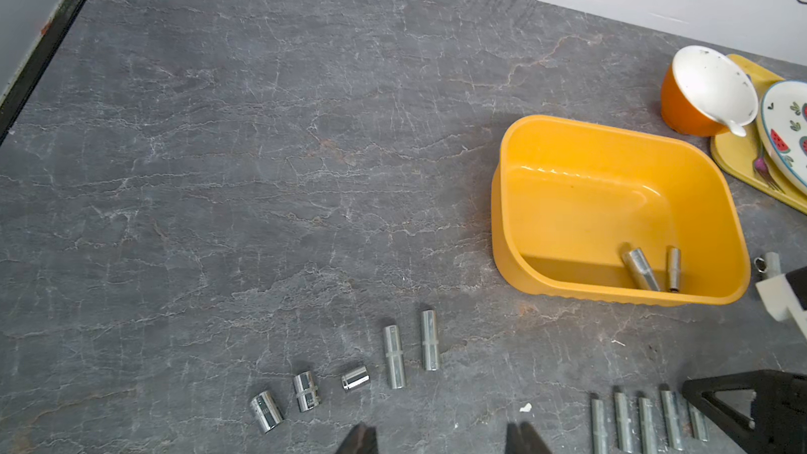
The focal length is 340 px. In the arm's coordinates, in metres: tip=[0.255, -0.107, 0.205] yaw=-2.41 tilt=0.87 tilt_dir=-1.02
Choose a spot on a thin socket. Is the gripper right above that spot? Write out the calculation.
Thin socket: pixel (391, 334)
Where the gripper would land: (389, 407)
Offset right in the picture ≈ -0.001 m
Offset up in the picture ≈ 0.054 m
Picture right, in the arm's axes = (cos(yaw), sin(yaw)) = (cos(-2.41), sin(-2.41)) = (-0.744, -0.668)
Picture up, in the arm's axes = (-sin(yaw), cos(yaw)) = (0.668, -0.744)
Move = offset right * picture right + offset up * picture up = -0.001 * (-0.744, -0.668) + 0.054 * (0.668, -0.744) = (0.037, -0.040) m
New position = tip + move = (0.255, -0.107) + (0.037, -0.040) = (0.292, -0.147) m
Length of the move = sqrt(0.037^2 + (-0.040)^2) = 0.054 m
Lined up (within 0.02 m)? 0.054 >= 0.02, so no
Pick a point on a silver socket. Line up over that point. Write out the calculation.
Silver socket: pixel (264, 407)
Where the gripper would land: (389, 407)
Offset right in the picture ≈ -0.093 m
Offset up in the picture ≈ 0.001 m
Picture right, in the arm's axes = (cos(yaw), sin(yaw)) = (cos(-2.41), sin(-2.41)) = (-0.744, -0.668)
Picture up, in the arm's axes = (-sin(yaw), cos(yaw)) = (0.668, -0.744)
Move = offset right * picture right + offset up * picture up = -0.093 * (-0.744, -0.668) + 0.001 * (0.668, -0.744) = (0.070, 0.061) m
New position = tip + move = (0.255, -0.107) + (0.070, 0.061) = (0.325, -0.046) m
Length of the move = sqrt(0.070^2 + 0.061^2) = 0.093 m
Lined up to begin with (within 0.02 m)? 0.093 >= 0.02, so no
